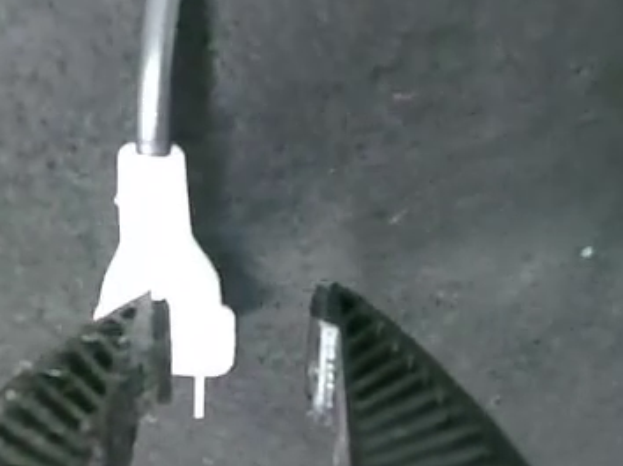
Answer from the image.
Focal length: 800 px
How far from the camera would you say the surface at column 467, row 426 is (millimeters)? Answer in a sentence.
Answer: From the viewpoint of this photo, the surface at column 467, row 426 is 102 millimeters away.
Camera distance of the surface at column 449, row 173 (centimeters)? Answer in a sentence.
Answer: In camera coordinates, the surface at column 449, row 173 has a depth of 12.6 centimeters.
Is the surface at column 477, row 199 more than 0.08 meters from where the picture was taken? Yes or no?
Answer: Yes.
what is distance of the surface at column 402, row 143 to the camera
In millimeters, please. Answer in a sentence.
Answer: In camera coordinates, the surface at column 402, row 143 has a depth of 122 millimeters.
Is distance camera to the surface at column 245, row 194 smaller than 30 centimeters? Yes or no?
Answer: Yes.
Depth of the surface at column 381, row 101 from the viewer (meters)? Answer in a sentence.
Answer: The camera is separated from the surface at column 381, row 101 by 0.118 meters.
